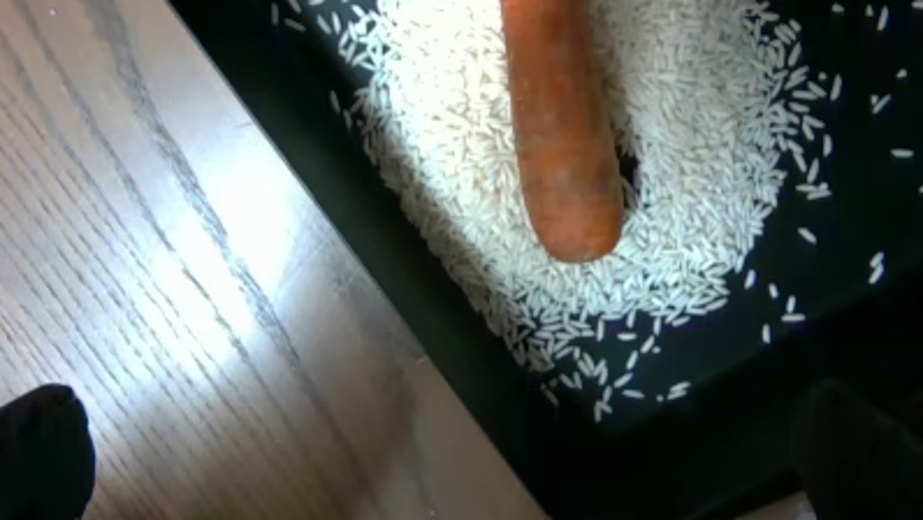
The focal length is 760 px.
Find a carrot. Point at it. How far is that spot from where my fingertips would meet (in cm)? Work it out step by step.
Where the fingertips would meet: at (429, 423), depth ≈ 9.5 cm
Carrot: at (562, 131), depth ≈ 20.6 cm
Forward = object depth - fingertip depth = 20.6 - 9.5 = 11.1 cm
Right of the fingertips ≈ 3.5 cm
Down from the fingertips ≈ -4.1 cm
Straight-line distance = √(forward² + right² + down²) = √(11.1² + 3.5² + (-4.1)²) = 12.3 cm
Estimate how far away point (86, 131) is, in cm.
25.1
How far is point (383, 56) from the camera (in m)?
0.233
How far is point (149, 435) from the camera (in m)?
0.273
